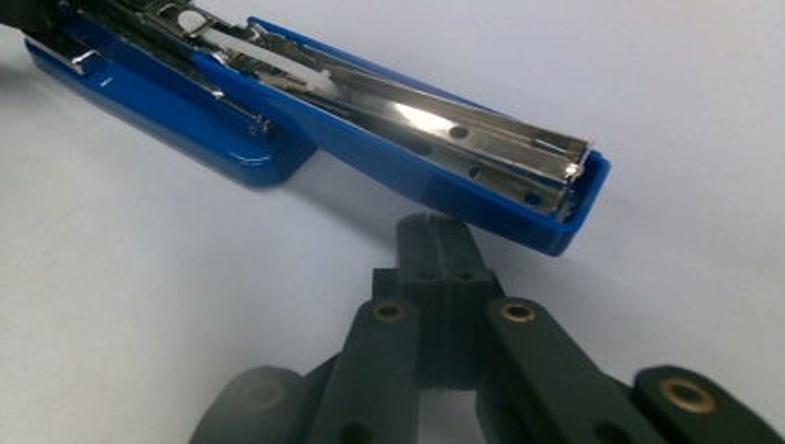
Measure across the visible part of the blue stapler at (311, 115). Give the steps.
Real size ≈ 4.1 cm
Edge pixels: (289, 175), (336, 50)
Apparent size = sqrt((336 - 289)^2 + (175 - 50)^2) = 134 px
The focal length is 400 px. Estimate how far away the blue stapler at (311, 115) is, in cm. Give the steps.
Distance from the camera = focal length * real size / apparent size = 400 * 4.1 / 134 = 12.2 cm
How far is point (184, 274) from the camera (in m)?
0.114
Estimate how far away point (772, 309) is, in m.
0.108
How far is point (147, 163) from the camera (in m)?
0.135
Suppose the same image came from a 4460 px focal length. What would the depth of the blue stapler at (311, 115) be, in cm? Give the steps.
Distance from the camera = focal length * real size / apparent size = 4460 * 4.1 / 134 = 136.5 cm
